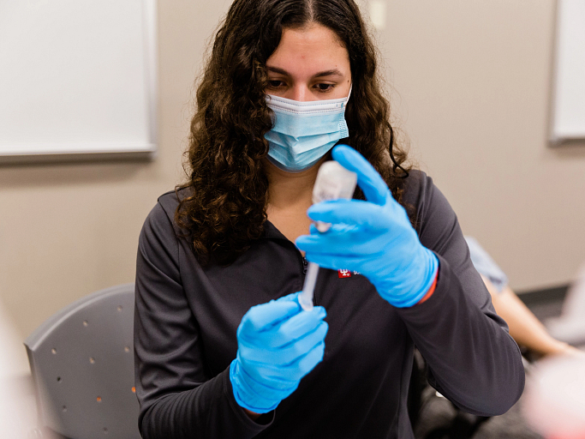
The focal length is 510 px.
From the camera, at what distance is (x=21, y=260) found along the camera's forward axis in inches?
76.0

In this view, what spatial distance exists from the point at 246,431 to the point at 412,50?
7.25 feet

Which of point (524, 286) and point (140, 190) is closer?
point (140, 190)

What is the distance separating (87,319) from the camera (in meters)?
1.13

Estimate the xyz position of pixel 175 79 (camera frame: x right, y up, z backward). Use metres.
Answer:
(-0.47, 0.56, -2.06)

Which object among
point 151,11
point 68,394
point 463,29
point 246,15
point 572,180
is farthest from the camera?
point 572,180

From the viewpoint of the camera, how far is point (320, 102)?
91 cm

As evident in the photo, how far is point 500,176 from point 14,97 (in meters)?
2.40

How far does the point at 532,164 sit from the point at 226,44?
8.16 ft

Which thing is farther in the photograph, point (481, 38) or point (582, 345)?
point (481, 38)

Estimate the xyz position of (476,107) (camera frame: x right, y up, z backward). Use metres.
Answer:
(0.98, 0.60, -2.72)

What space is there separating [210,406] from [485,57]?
2.49 m

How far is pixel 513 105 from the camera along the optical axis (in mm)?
2797

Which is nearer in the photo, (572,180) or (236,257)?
(236,257)

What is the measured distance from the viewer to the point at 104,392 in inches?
43.9

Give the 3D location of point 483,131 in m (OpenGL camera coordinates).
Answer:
(1.03, 0.48, -2.76)

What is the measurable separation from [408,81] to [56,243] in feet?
5.78

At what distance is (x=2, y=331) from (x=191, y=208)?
1.41 m

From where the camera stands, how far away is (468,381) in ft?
2.39

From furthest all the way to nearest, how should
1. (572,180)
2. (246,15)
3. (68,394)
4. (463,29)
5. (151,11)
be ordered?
(572,180)
(463,29)
(151,11)
(68,394)
(246,15)

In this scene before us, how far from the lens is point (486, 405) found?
78 centimetres

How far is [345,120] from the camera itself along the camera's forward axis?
100 centimetres

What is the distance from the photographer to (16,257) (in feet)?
6.30
